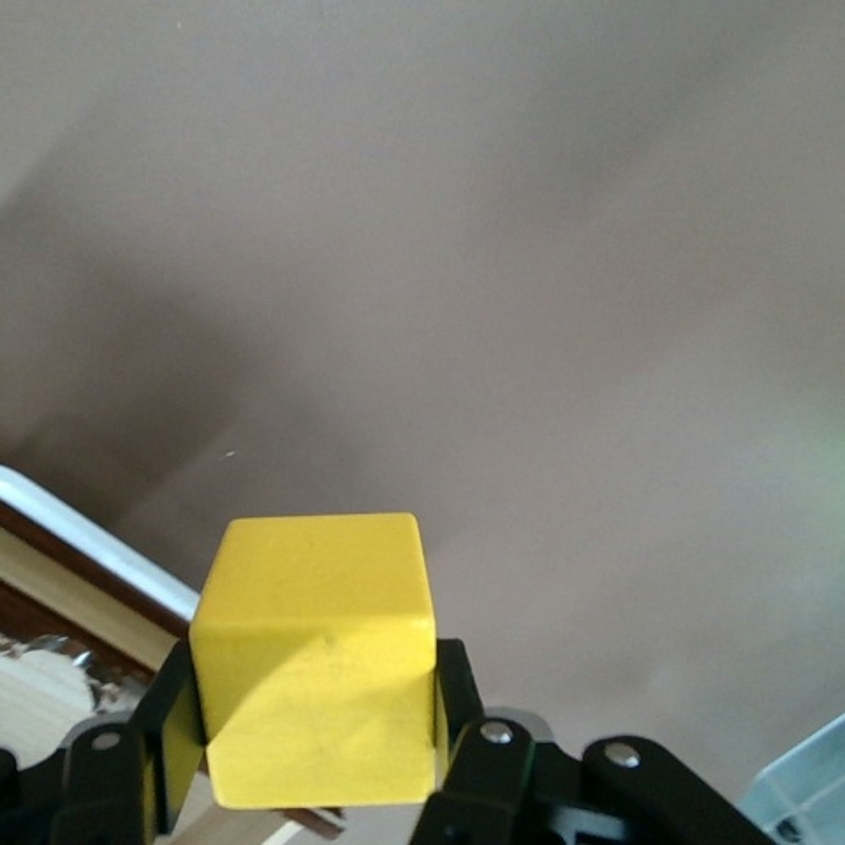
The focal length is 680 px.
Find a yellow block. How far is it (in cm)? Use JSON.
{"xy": [314, 634], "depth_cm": 14.0}
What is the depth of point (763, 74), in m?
0.389
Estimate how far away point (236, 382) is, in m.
0.424
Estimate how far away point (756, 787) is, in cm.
70.2
